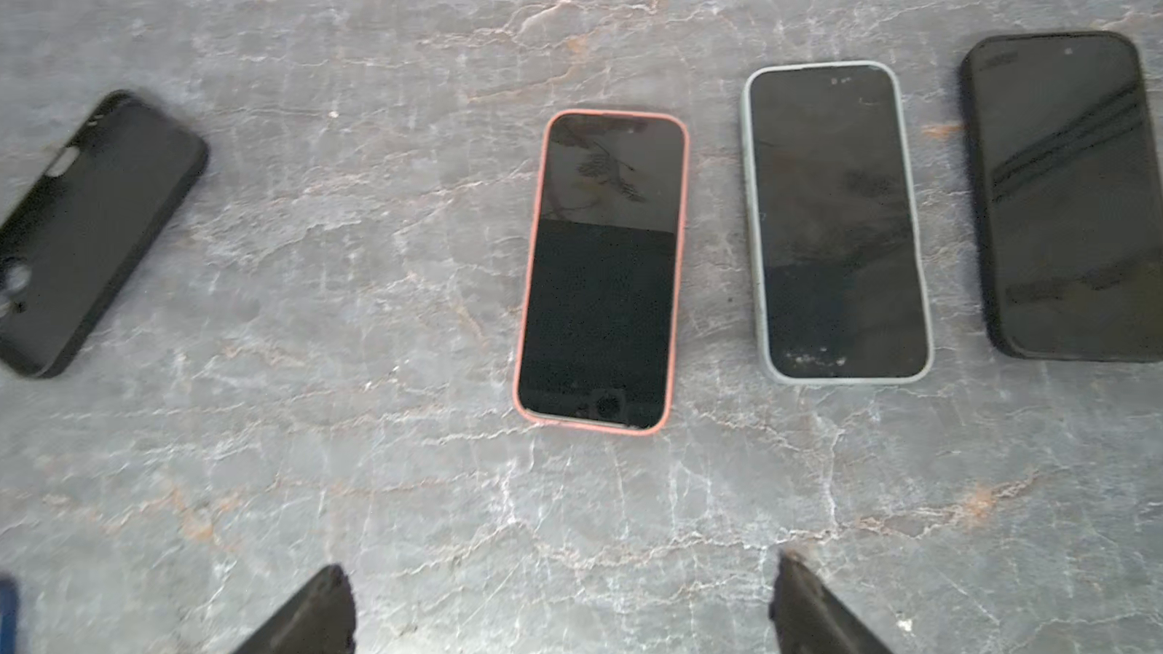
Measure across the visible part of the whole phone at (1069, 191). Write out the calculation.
True size ≈ 15.0 cm
Opposite edges: (1053, 33), (1087, 359)
Size in the image = sqrt((1087 - 1053)^2 + (359 - 33)^2) = 328 px
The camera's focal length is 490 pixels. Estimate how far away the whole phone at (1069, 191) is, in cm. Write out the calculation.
Depth = focal length * true size / size in the image = 490 * 15.0 / 328 = 22.4 cm
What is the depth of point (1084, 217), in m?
0.226
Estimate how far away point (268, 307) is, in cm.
26.2
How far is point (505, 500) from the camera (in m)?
0.234
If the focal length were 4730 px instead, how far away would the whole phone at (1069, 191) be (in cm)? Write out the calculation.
Depth = focal length * true size / size in the image = 4730 * 15.0 / 328 = 216.3 cm
